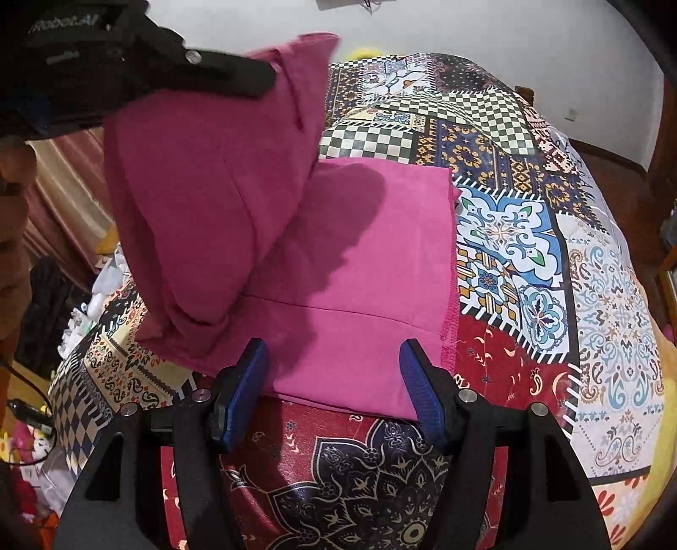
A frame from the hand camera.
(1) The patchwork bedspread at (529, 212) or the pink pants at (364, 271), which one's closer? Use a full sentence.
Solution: Looking at the pink pants at (364, 271) and the patchwork bedspread at (529, 212), what sits nearer the lens is the pink pants.
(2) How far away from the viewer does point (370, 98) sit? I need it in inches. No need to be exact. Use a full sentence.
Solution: From where the picture was taken, point (370, 98) is about 18 inches away.
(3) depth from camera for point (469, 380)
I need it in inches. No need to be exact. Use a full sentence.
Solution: The camera sees point (469, 380) at a depth of 4 inches.
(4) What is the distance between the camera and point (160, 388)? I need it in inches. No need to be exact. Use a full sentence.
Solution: The picture puts point (160, 388) at a depth of 4 inches.
